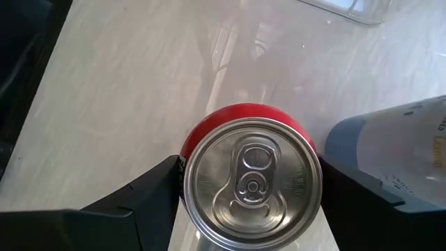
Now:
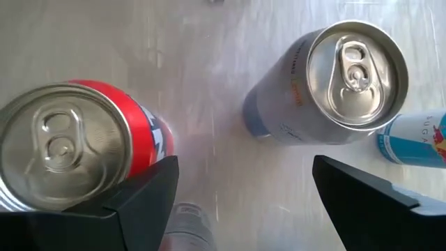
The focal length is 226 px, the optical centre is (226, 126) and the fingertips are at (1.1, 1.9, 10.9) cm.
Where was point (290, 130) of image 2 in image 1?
[401, 184]
